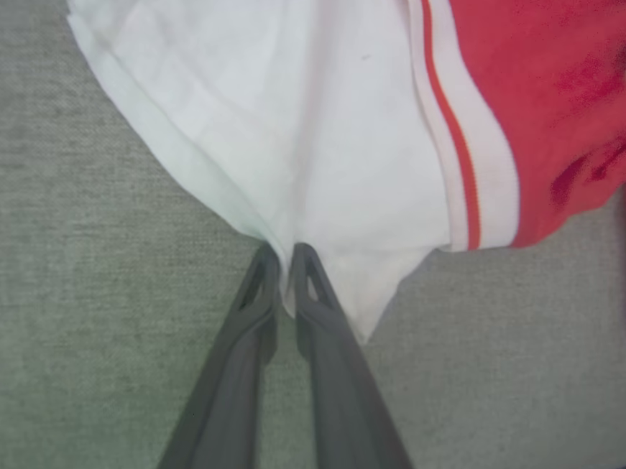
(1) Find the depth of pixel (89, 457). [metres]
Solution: 0.091 metres
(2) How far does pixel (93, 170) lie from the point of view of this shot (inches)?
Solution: 3.7 inches
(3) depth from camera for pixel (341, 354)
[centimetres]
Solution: 6.9 centimetres
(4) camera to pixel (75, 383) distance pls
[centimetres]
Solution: 9.2 centimetres
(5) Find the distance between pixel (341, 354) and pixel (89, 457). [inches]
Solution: 3.1 inches
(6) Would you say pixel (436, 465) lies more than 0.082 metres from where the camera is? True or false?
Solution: true
